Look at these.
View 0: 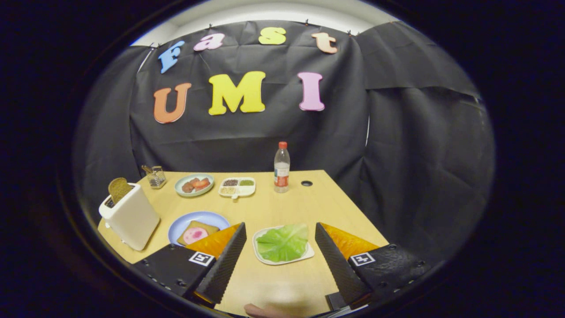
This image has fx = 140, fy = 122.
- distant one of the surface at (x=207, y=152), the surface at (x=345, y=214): surface at (x=207, y=152)
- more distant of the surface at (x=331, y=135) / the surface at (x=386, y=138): surface at (x=331, y=135)
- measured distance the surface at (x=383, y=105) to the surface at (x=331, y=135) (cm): 44
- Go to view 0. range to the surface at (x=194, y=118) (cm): 73
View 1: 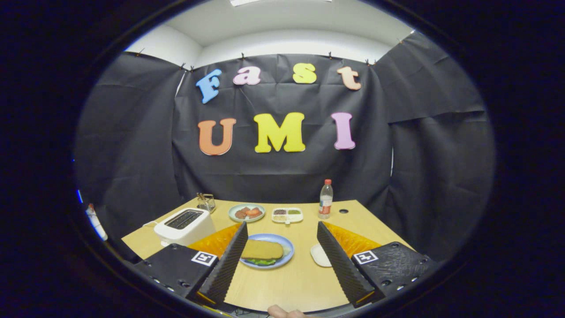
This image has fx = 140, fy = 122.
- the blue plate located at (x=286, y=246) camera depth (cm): 42
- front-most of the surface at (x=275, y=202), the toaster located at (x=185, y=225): toaster located at (x=185, y=225)
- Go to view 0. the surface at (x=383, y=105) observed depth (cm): 66
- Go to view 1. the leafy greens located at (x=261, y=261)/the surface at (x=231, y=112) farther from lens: surface at (x=231, y=112)
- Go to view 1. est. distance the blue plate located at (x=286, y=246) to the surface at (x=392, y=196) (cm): 91
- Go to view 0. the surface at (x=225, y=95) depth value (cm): 73
